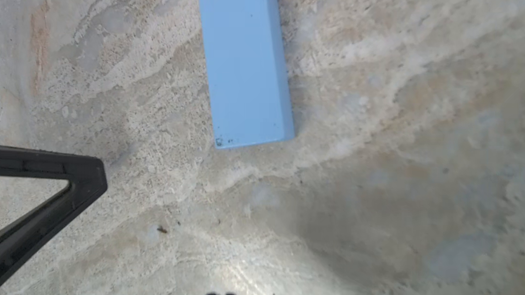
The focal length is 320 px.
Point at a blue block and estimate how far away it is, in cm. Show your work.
Location: (240, 9)
Edges: (206, 63), (283, 52)
Apparent size = √((283 - 206)² + (63 - 52)²) = 78 px
True size ≈ 3.0 cm
Distance from the camera = focal length × true size / apparent size = 320 × 3.0 / 78 = 12.3 cm
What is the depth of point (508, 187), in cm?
9.5
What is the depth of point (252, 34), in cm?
11.8
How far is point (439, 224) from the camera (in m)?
0.103
